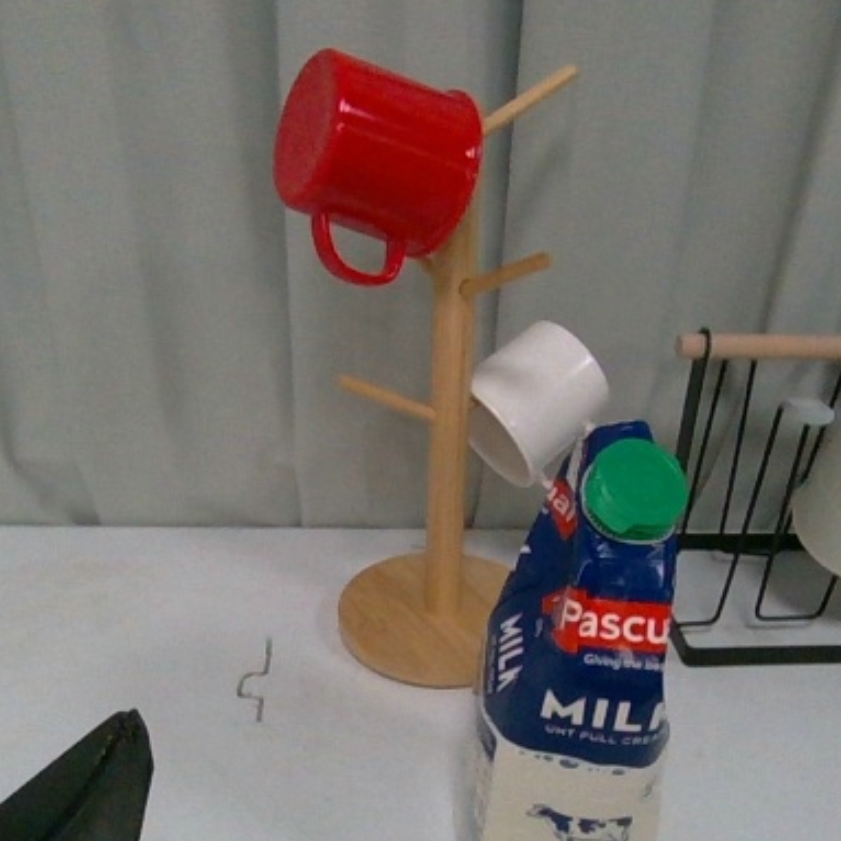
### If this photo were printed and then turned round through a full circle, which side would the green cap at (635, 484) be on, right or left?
right

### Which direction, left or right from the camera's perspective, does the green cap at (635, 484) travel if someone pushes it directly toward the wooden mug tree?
left

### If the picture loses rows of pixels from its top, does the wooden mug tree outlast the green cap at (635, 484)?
yes

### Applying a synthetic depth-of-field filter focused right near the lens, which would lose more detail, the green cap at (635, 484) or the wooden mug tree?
the wooden mug tree

